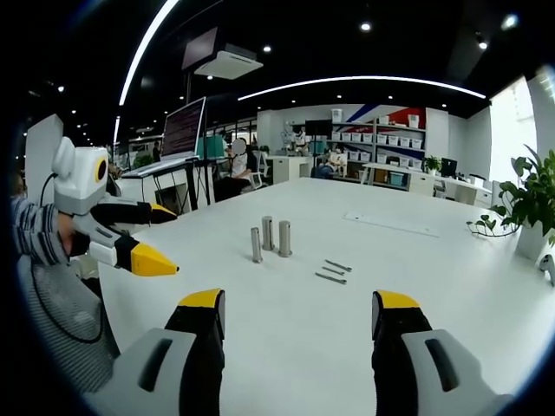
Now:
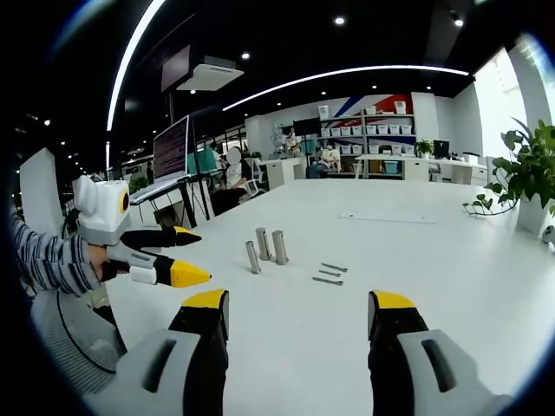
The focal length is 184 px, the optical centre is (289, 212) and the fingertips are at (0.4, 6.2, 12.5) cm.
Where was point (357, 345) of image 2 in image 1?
[359, 346]
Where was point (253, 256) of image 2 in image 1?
[257, 244]
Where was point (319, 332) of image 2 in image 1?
[320, 329]
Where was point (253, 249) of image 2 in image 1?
[258, 236]
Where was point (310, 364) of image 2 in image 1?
[310, 361]
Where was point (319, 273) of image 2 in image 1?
[322, 269]
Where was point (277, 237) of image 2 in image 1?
[283, 227]
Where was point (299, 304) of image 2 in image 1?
[300, 298]
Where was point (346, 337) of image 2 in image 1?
[348, 336]
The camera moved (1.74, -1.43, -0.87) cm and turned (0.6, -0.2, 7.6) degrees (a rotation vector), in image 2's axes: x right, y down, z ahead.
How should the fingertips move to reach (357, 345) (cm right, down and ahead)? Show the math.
Same point in image 1: (359, 346)
Lens distortion: too large to triangulate
Estimated depth ≈ 15.7 cm
Right of the camera ≈ 7.8 cm
Down from the camera ≈ 15.1 cm
From the fingertips = (right, down, depth) − fingertips = (7.8, 15.1, 15.7) − (0.4, 6.2, 12.5) = (7.4, 8.9, 3.2) cm
Would the fingertips close on that exact spot? no
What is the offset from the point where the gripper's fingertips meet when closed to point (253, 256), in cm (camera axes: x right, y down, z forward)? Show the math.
Same point in image 1: (257, 244)
Lens distortion: small
Corrected for the turn = (257, 244) rotated by (-0.6, 0.2, -7.6) degrees = (262, 250)
Shift in x = 262 − 253 = 9 px, too small to triangulate
Estimated depth ≈ 31.3 cm
Right of the camera ≈ -6.2 cm
Down from the camera ≈ 7.9 cm
From the fingertips = (right, down, depth) − fingertips = (-6.2, 7.9, 31.3) − (0.4, 6.2, 12.5) = (-6.6, 1.7, 18.8) cm
Would the fingertips close on that exact spot? no
